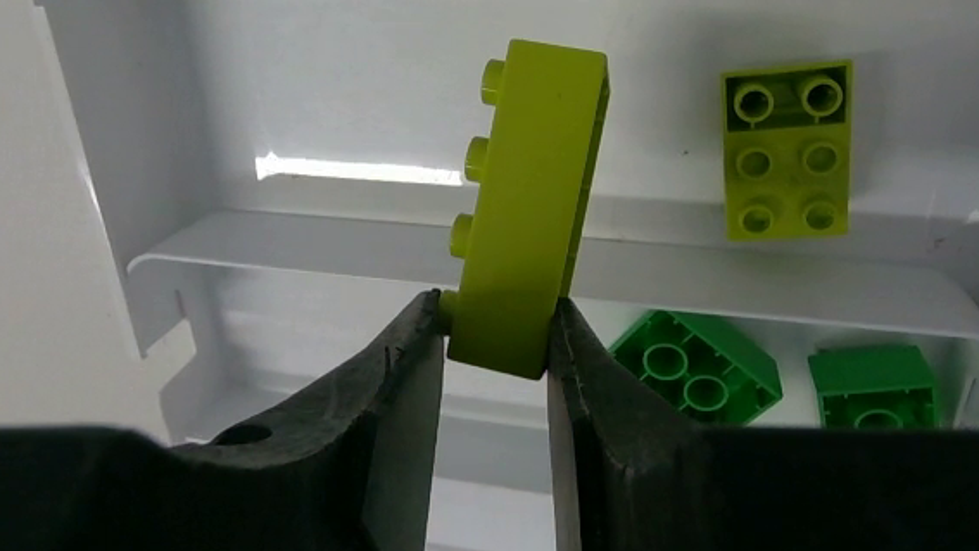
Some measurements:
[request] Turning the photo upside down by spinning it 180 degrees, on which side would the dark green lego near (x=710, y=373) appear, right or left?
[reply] left
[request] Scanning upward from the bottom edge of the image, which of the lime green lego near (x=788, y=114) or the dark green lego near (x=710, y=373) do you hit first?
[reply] the dark green lego
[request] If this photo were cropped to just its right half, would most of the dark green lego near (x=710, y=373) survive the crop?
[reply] yes
